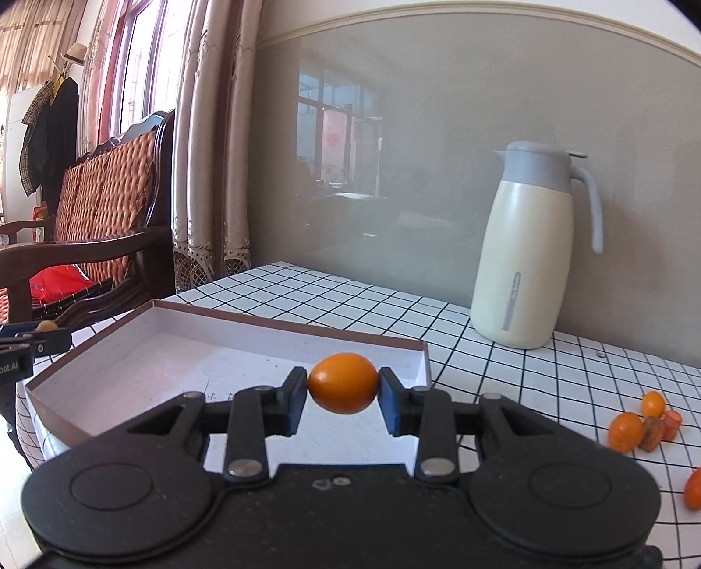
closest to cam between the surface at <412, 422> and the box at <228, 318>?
Closer: the surface at <412, 422>
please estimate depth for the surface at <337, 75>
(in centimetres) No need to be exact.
Roughly 56 centimetres from the viewpoint.
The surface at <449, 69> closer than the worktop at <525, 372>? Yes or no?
no
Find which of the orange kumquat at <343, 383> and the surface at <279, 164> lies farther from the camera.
I think the surface at <279, 164>.
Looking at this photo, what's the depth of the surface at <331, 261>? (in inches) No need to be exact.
The camera is 27 inches from the surface at <331, 261>.
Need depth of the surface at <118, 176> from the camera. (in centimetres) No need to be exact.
Roughly 86 centimetres from the viewpoint.
